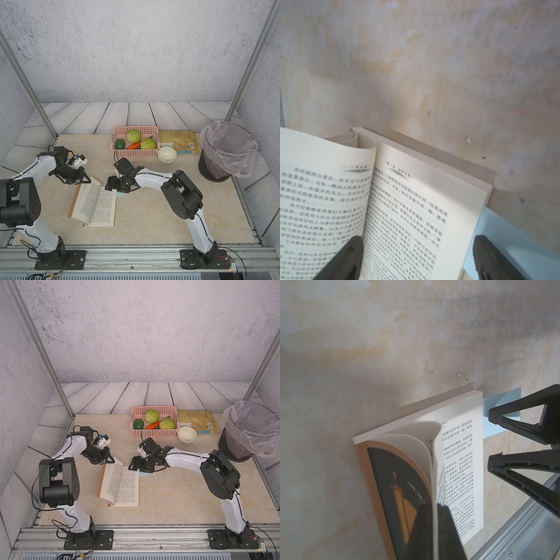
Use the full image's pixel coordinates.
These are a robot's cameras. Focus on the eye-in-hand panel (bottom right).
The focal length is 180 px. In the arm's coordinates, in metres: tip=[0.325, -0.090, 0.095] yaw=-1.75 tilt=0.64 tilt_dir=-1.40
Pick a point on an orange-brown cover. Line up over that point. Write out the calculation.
Orange-brown cover: pixel (386, 482)
Where the gripper would land: (380, 453)
Offset right in the picture ≈ 0.001 m
Offset up in the picture ≈ -0.022 m
Picture right, in the arm's axes = (cos(yaw), sin(yaw)) = (cos(-1.75), sin(-1.75)) = (-0.178, -0.984)
Picture up, in the arm's axes = (-sin(yaw), cos(yaw)) = (0.984, -0.178)
Move = offset right × picture right + offset up × picture up = 0.001 × (-0.178, -0.984) + (-0.022) × (0.984, -0.178) = (-0.022, 0.003) m
Target = tip + move = (0.325, -0.090) + (-0.022, 0.003) = (0.303, -0.087) m
Distance to move = √((-0.022)² + 0.003²) = 0.022 m
Lined up before the move (within 0.02 m)? 0.022 ≥ 0.02, so no
